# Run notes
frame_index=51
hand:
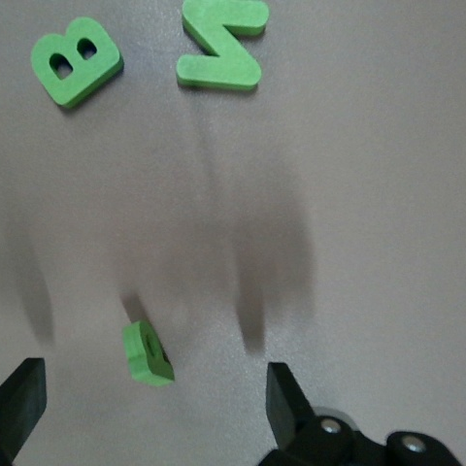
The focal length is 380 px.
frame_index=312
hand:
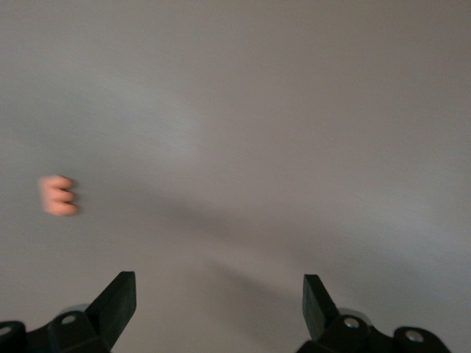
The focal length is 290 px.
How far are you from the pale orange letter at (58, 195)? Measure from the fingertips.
About 17.3 centimeters.
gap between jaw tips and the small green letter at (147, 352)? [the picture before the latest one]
About 2.4 centimeters.
